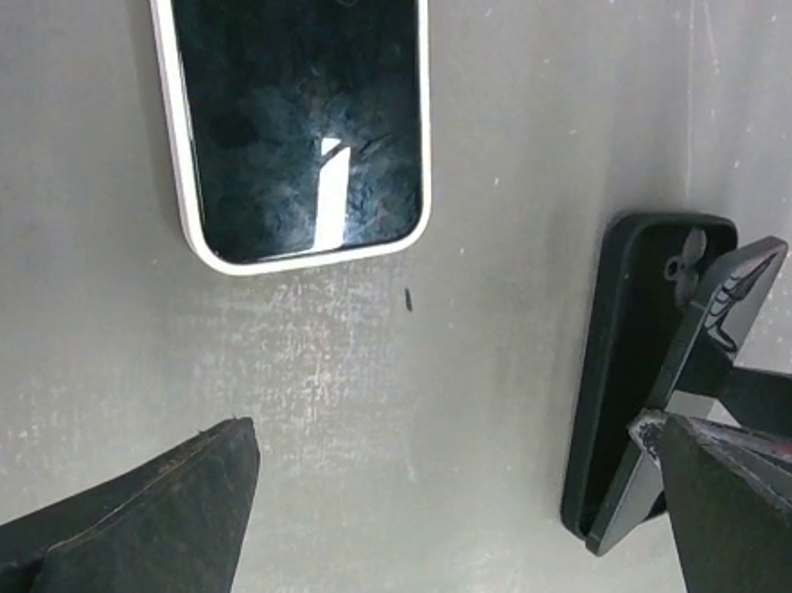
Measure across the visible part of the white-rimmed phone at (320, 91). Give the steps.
Actual size ~ 7.6 cm
Edge pixels: (165, 94), (429, 90)
Size in pixels = sqrt((429 - 165)**2 + (94 - 90)**2) = 264 px
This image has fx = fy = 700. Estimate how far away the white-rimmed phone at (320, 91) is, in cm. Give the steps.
Depth = focal length * actual size / size in pixels = 700 * 7.6 / 264 = 20.2 cm
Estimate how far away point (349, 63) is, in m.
0.20
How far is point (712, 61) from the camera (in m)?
0.29
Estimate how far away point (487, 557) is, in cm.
30.6
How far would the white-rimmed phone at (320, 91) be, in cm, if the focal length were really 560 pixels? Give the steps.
Depth = focal length * actual size / size in pixels = 560 * 7.6 / 264 = 16.1 cm
